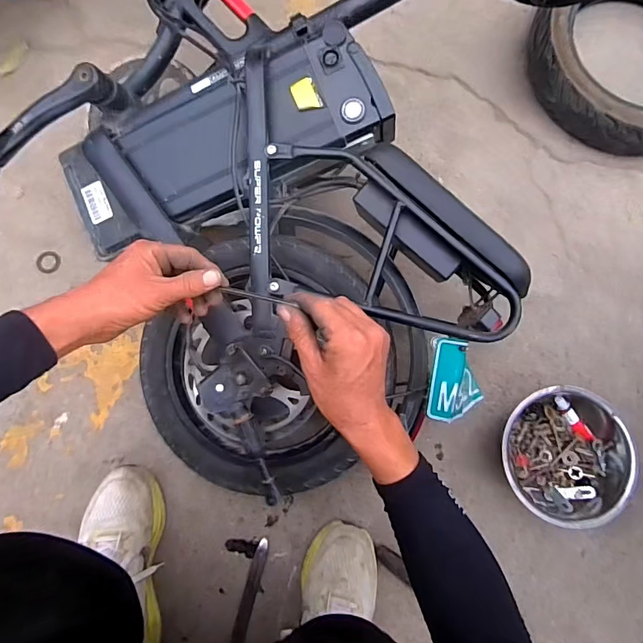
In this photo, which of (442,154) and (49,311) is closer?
(49,311)

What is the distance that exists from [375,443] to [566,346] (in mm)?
494

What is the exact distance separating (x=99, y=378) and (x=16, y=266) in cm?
23.0

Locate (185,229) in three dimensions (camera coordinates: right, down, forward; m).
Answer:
(-0.178, -0.121, 0.573)

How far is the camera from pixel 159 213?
1.750 feet

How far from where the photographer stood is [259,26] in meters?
0.571

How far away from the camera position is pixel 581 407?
694 millimetres

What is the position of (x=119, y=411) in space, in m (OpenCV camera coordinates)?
(-0.311, 0.138, 0.675)

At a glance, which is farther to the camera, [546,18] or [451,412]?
[546,18]

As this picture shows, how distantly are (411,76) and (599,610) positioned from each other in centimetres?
91.2

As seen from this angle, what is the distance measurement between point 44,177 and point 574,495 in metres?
0.967

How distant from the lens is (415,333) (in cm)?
55.5

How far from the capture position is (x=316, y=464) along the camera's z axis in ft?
1.900

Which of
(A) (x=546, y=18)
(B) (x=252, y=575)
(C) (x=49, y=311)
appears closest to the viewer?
(C) (x=49, y=311)

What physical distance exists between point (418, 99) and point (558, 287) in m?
0.400

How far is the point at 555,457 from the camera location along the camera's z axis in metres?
0.660

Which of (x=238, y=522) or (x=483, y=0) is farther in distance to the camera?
(x=483, y=0)

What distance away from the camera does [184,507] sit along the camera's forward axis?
2.134 feet

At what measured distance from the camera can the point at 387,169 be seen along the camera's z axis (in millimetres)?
502

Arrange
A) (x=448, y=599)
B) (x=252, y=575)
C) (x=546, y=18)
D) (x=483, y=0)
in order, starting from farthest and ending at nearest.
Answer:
(x=483, y=0) → (x=546, y=18) → (x=252, y=575) → (x=448, y=599)

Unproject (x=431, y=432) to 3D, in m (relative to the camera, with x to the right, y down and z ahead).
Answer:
(0.172, 0.174, 0.686)

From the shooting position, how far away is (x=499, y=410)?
0.689 m

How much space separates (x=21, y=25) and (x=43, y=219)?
348 mm
